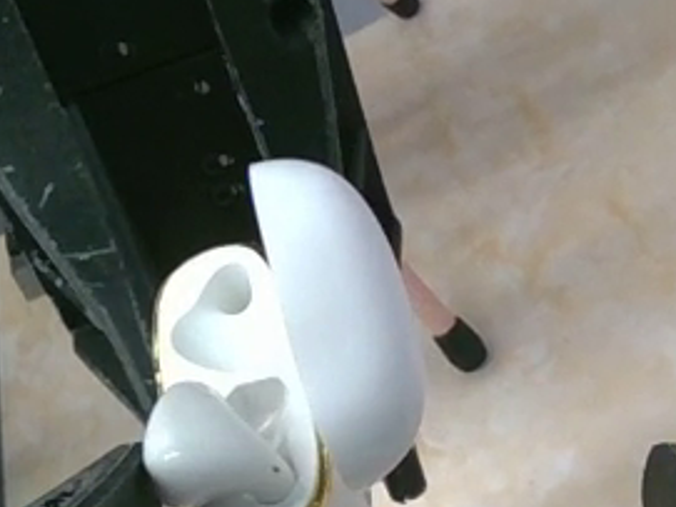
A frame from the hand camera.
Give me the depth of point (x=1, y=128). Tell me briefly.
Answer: Close to 0.180 meters.
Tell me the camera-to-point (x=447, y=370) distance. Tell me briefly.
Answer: Looks like 0.555 meters.
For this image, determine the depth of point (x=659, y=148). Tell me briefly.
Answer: Looks like 0.572 meters.
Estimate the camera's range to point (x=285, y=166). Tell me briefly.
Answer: Depth: 0.155 meters.
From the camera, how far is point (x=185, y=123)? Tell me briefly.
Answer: Looks like 0.209 meters.
